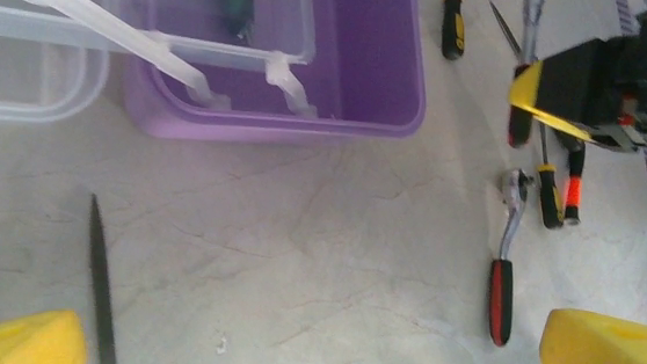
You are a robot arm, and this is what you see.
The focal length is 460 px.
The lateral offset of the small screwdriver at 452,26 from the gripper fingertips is 4.7 inches to the right.
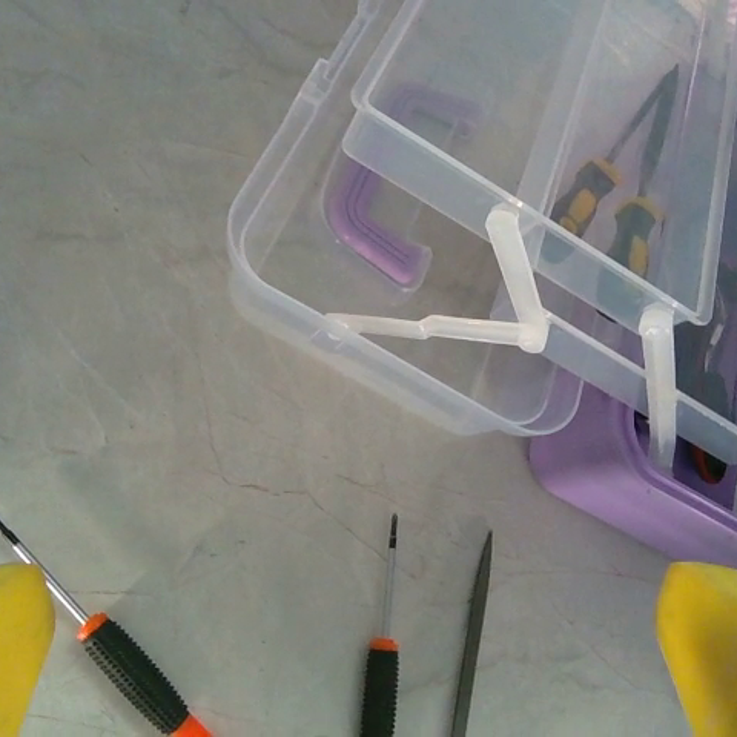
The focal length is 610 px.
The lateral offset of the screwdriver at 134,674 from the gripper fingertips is 2.8 inches to the left.
